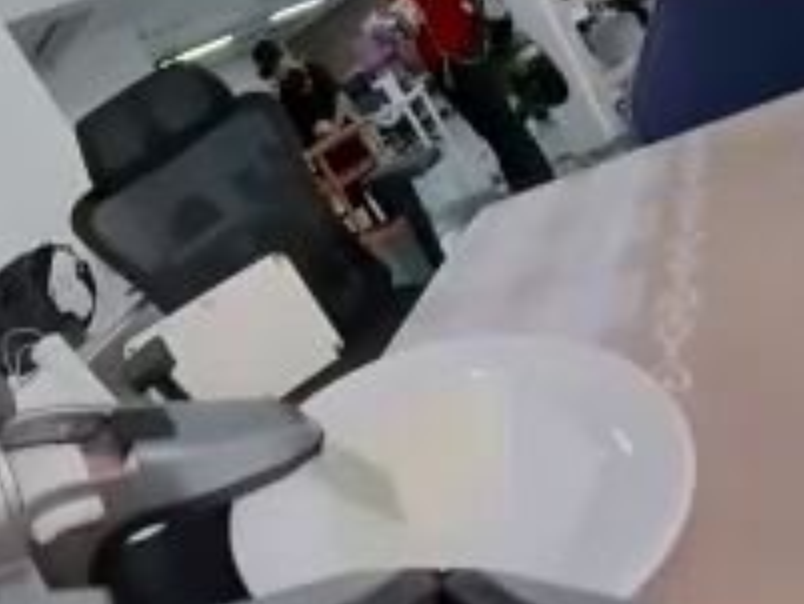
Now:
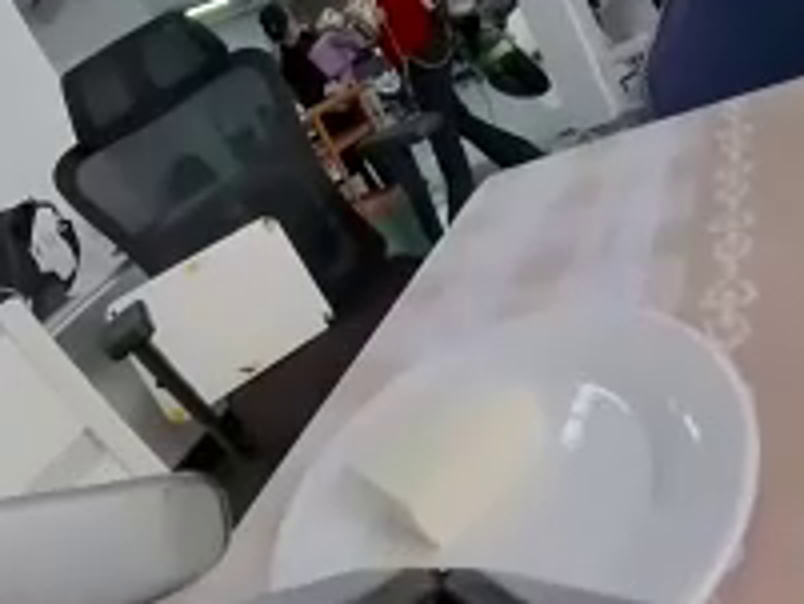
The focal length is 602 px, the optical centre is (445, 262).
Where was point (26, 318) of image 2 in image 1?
[65, 351]
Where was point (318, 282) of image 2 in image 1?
[327, 313]
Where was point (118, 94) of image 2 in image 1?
[129, 139]
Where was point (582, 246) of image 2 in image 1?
[561, 267]
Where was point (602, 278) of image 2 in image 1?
[577, 293]
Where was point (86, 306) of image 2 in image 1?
[105, 343]
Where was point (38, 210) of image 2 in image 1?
[54, 252]
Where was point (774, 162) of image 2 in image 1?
[724, 185]
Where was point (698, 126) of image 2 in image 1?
[664, 155]
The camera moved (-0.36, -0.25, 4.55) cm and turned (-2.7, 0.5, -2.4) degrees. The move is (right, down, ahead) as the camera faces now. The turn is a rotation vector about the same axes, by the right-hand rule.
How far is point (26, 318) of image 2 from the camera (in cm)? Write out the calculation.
Same point in image 1: (65, 351)
Lens distortion: too large to triangulate
Estimated depth ≈ 41.1 cm
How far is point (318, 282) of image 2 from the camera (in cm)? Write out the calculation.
Same point in image 1: (327, 313)
Lens distortion: small
Without the rotation = (327, 313) rotated by (2.7, -0.5, 2.4) degrees = (320, 280)
Shift in x = 320 - 318 = 2 px, too small to triangulate
Estimated depth ≈ 121.4 cm
